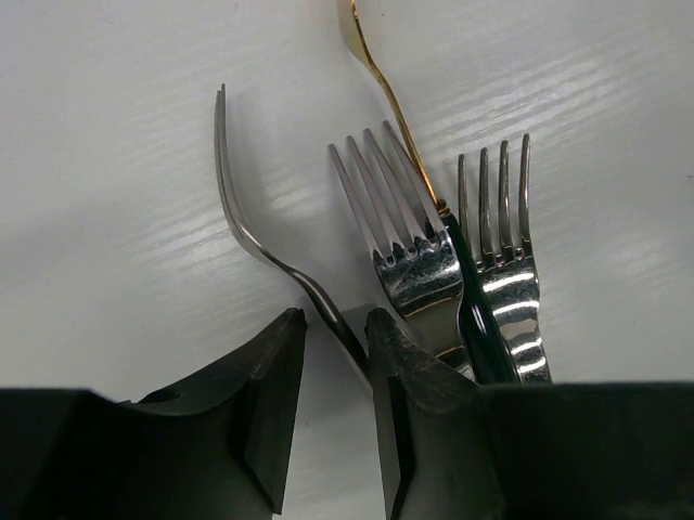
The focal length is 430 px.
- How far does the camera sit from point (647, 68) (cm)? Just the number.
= 13.4
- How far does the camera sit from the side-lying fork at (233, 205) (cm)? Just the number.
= 13.7
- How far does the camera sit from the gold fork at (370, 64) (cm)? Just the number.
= 13.0
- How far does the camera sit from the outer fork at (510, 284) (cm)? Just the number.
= 14.1
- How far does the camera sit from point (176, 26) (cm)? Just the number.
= 12.9
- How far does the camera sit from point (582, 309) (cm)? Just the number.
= 15.0
